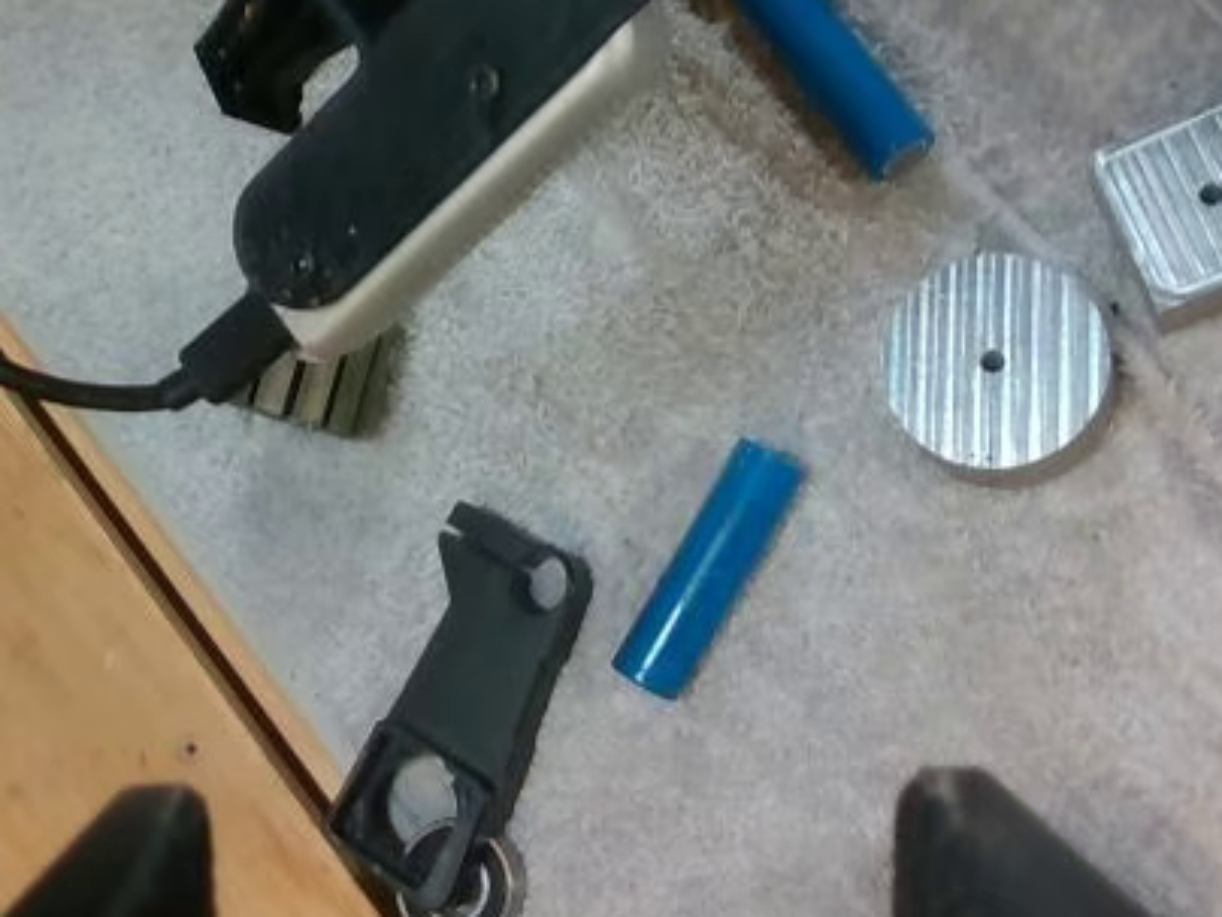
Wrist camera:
Operator: What's the grasp width for the round grey metal disc at (996, 346) (cm)? Just the number.
Robot: 4.8
